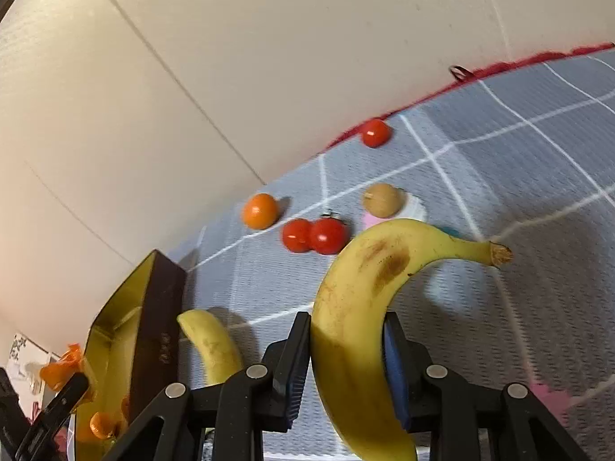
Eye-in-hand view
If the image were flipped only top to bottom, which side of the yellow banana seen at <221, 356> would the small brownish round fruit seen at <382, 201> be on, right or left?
right
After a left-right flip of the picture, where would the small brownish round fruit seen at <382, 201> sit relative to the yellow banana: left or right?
left
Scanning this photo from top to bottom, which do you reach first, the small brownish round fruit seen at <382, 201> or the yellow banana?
the small brownish round fruit
